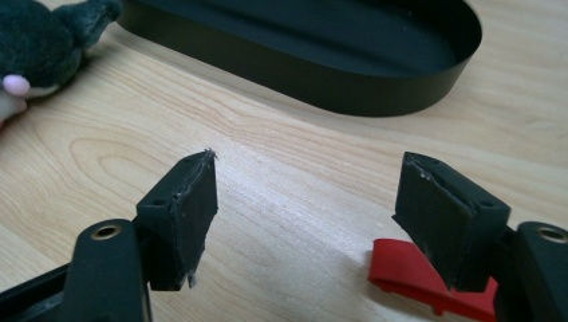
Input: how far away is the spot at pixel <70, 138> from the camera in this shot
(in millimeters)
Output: Roughly 155 millimeters.
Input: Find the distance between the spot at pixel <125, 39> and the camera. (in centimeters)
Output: Roughly 21.4 centimeters.
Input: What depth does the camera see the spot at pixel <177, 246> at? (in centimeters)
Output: Roughly 6.6 centimeters.
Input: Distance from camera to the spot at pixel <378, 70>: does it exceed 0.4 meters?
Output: Nope.
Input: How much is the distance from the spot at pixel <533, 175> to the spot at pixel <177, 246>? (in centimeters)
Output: Roughly 18.1 centimeters.
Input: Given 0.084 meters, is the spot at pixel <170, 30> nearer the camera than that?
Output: Nope.
